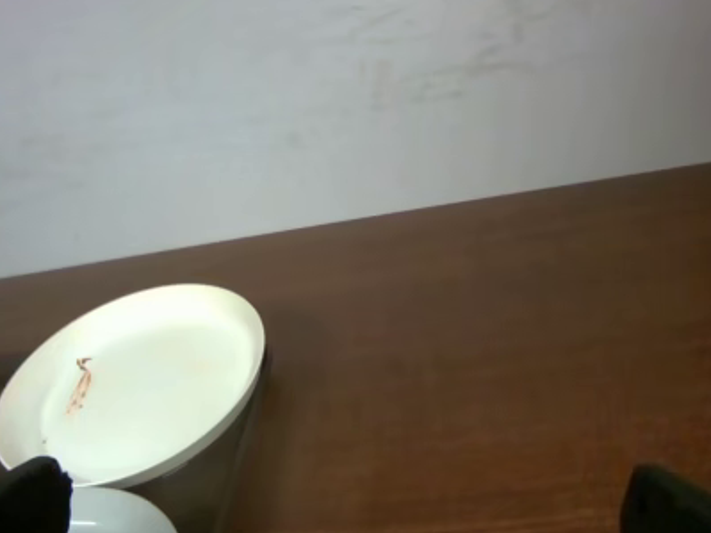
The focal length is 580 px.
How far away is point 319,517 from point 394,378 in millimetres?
115

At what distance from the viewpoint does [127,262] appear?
642 mm

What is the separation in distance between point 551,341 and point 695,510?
33.2cm

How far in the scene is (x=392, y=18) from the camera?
54.1 centimetres

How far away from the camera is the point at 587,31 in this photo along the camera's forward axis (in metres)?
0.547

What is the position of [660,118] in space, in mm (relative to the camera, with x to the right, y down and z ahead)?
(305, -148, 586)

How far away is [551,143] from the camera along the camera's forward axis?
59.7 centimetres

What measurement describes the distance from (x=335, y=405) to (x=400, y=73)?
34.0 centimetres

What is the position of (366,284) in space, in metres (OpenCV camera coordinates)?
(0.009, 0.016, 0.505)

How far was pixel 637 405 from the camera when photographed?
13.03 inches

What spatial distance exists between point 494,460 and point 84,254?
527 millimetres

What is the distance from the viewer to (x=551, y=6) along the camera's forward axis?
1.758 feet

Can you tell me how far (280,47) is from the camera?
1.812 feet

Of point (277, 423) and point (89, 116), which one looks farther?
point (89, 116)

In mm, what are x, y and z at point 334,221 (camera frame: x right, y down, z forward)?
(-24, -49, 636)

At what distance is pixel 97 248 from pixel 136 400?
305mm

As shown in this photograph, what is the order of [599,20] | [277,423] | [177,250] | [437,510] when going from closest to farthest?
[437,510]
[277,423]
[599,20]
[177,250]

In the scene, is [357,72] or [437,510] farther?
[357,72]

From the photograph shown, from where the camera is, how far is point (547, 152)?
60.2 cm

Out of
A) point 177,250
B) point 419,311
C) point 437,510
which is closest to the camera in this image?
point 437,510

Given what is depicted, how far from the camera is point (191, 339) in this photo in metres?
0.451

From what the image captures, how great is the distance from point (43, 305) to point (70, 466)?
0.277 metres

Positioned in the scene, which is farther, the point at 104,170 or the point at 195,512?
the point at 104,170
